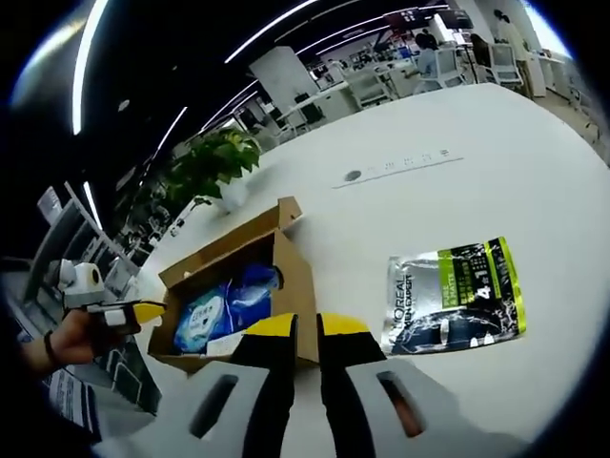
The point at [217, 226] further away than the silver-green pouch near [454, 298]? yes
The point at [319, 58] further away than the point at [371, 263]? yes
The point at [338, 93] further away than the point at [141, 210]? no
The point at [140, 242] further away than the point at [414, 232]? yes
